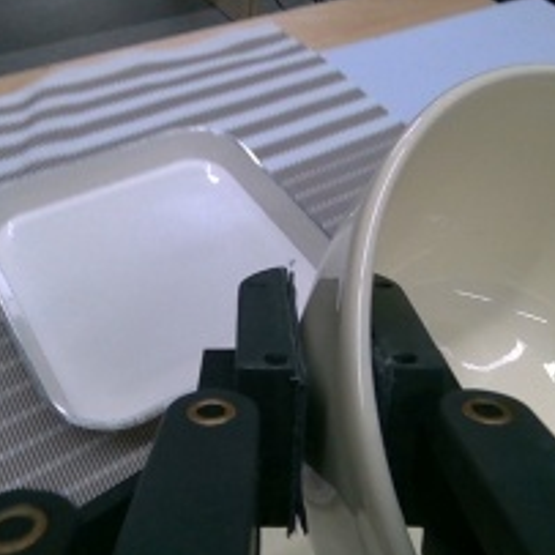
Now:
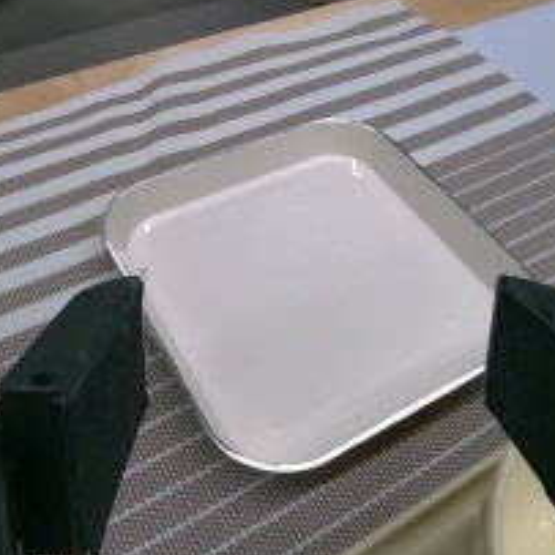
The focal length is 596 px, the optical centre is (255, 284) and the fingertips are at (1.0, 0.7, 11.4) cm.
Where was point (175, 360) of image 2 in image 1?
[23, 342]
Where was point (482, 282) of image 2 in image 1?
[312, 270]
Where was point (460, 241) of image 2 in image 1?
[300, 236]
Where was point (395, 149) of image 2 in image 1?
[245, 155]
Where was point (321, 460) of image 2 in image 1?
[140, 417]
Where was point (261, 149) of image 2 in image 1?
[124, 155]
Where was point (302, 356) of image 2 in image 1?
[143, 334]
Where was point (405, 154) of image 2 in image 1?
[255, 160]
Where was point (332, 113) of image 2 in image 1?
[199, 123]
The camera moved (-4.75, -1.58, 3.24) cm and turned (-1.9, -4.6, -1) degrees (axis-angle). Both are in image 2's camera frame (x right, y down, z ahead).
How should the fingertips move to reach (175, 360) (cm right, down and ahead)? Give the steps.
Match in image 1: (23, 342)
Lens distortion: small
Corrected for the turn = (23, 342) rotated by (1.9, 4.6, 1) degrees = (76, 317)
Shift in x = 76 − 175 = -99 px
Pixels from centre = 76 − 255 = -179 px
Depth = (focal length × move right − pixels from centre × move ahead) ÷ shift = (596 × (-4.75) − (-179) × 3.24) ÷ (-99) = (-2831 − (-579.96)) ÷ (-99) = -2251.04 ÷ (-99) = 22.7 cm
Right of the camera = (x − centre x) × depth ÷ focal length = (175 − 255) × 22.7 ÷ 596 = -3.0 cm
Down from the camera = (y − centre y) × depth ÷ focal length = (360 − 284) × 22.7 ÷ 596 = 2.9 cm
From the fingertips = (right, down, depth) − fingertips = (-3.0, 2.9, 22.7) − (1.0, 0.7, 11.4) = (-4.0, 2.2, 11.3) cm
Between the fingers? no
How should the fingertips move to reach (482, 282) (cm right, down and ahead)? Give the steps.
Match in image 1: (312, 270)
Lens distortion: small
Corrected for the turn = (312, 270) rotated by (1.9, 4.6, 1) degrees = (361, 251)
Shift in x = 361 − 482 = -121 px
Pixels from centre = 361 − 255 = 106 px
Depth = (focal length × move right − pixels from centre × move ahead) ÷ shift = (596 × (-4.75) − 106 × 3.24) ÷ (-121) = (-2831 − 343.44) ÷ (-121) = -3174.44 ÷ (-121) = 26.2 cm
Right of the camera = (x − centre x) × depth ÷ focal length = (482 − 255) × 26.2 ÷ 596 = 10.0 cm
Down from the camera = (y − centre y) × depth ÷ focal length = (282 − 284) × 26.2 ÷ 596 = -0.1 cm
From the fingertips = (right, down, depth) − fingertips = (10.0, -0.1, 26.2) − (1.0, 0.7, 11.4) = (9.0, -0.8, 14.8) cm
Between the fingers? no
